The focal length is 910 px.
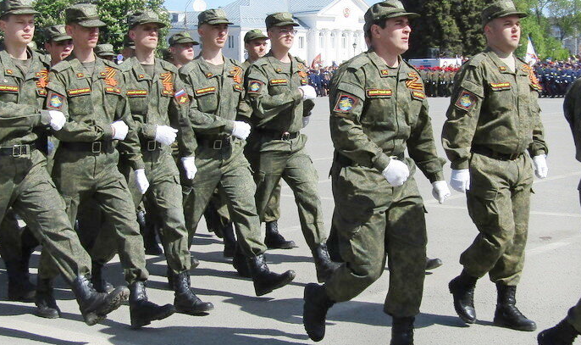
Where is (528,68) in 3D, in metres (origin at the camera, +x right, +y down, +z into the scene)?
(1.56, -0.69, 5.93)

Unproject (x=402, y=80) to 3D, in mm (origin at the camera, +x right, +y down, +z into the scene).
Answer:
(648, -528, 5236)

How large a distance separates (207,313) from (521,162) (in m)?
2.34

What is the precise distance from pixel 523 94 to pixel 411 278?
5.03ft

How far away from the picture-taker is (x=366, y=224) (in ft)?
16.3

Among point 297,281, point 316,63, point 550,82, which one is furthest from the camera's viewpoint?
point 316,63

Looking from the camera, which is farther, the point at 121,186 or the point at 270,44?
the point at 270,44

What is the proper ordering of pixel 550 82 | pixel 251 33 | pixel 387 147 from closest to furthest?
pixel 387 147 < pixel 251 33 < pixel 550 82

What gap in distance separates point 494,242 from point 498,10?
146 centimetres

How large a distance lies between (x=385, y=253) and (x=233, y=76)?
9.29 feet

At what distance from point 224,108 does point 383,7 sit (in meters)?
2.40

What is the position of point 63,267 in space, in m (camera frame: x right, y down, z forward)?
(-1.41, 0.59, 5.76)

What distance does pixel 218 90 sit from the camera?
7.33 meters

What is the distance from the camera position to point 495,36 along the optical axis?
578 centimetres

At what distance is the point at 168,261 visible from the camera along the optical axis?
628 centimetres

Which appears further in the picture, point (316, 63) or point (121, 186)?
point (316, 63)

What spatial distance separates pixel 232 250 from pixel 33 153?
2671 mm

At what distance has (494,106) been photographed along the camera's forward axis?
561cm

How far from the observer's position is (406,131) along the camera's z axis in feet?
17.2

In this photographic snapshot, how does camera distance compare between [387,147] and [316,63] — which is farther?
[316,63]

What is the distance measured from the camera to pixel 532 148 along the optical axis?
6.15 m

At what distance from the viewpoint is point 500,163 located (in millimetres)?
5578

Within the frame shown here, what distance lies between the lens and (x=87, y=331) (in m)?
5.95
